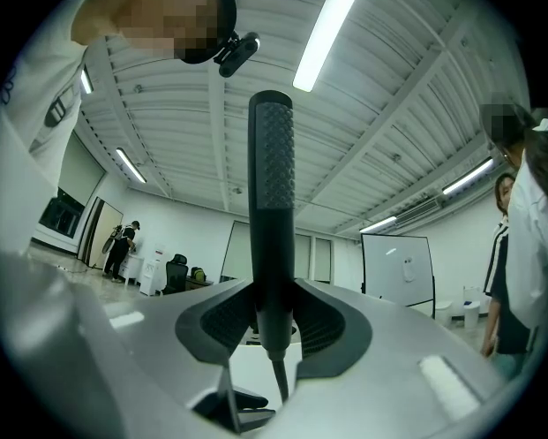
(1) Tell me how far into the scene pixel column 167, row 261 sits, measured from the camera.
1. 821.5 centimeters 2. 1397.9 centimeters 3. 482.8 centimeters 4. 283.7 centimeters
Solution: 4
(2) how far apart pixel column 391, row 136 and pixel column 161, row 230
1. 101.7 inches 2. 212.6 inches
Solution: 2
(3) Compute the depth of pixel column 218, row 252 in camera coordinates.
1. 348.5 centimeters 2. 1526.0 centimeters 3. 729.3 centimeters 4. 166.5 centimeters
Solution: 1
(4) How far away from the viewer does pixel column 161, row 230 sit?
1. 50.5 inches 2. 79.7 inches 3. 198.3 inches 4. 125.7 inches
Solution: 4
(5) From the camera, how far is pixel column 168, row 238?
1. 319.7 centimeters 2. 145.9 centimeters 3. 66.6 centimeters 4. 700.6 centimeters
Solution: 1
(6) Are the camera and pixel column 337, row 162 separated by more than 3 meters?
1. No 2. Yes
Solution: 1
